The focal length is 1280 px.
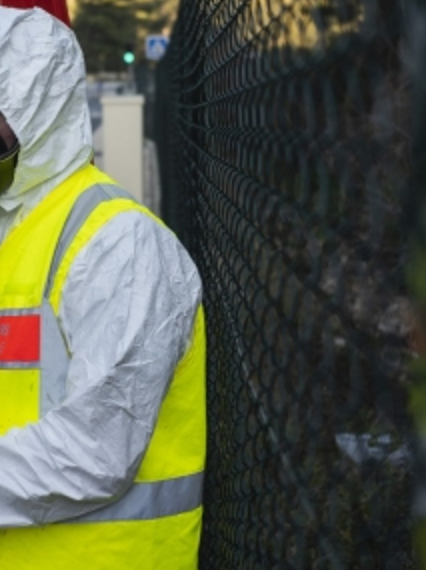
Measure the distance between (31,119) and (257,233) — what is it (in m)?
0.47

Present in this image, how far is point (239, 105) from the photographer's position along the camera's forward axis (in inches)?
98.3

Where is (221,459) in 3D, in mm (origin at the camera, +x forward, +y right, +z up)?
(3283, 19, -436)

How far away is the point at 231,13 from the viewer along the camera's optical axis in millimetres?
2568

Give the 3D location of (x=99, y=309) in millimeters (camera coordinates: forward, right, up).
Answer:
(2118, -189, -40)

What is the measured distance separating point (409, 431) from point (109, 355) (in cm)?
100

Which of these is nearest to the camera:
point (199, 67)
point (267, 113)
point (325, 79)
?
point (325, 79)

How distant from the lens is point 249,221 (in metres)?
2.29

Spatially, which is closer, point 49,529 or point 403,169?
point 403,169

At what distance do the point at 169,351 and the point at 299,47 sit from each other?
65cm

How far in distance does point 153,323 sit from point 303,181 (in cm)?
58

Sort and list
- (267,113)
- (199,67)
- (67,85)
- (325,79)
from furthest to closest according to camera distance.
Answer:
(199,67) > (67,85) > (267,113) > (325,79)

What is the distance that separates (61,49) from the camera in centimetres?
237

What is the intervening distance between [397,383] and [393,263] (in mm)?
730

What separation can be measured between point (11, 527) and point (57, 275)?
42 centimetres

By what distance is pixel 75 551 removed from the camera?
223 cm

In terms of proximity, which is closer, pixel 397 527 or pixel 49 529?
pixel 397 527

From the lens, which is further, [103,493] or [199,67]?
[199,67]

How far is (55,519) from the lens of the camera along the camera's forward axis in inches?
85.0

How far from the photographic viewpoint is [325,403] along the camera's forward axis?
2066 mm

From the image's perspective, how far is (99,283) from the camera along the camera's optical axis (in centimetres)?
213

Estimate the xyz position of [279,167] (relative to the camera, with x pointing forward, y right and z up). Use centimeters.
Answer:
(205, 11, 19)

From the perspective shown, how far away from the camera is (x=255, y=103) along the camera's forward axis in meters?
2.19
